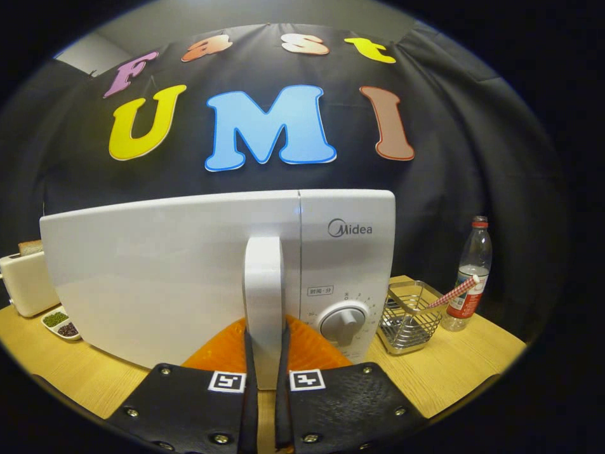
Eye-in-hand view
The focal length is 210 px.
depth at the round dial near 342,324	13.7 cm
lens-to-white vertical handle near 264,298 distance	10.3 cm
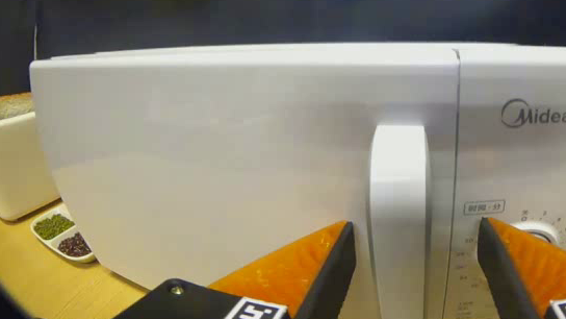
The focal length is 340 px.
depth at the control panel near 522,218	12.8 cm
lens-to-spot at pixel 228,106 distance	15.1 cm
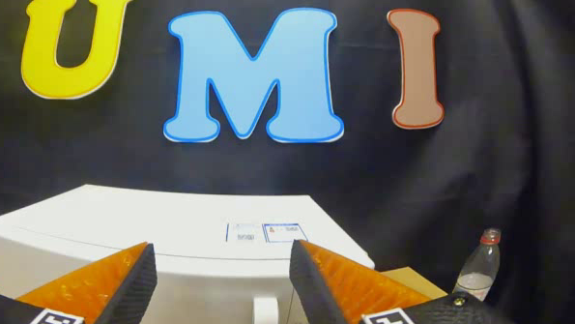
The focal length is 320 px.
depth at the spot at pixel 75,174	55.9 cm
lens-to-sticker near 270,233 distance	34.3 cm
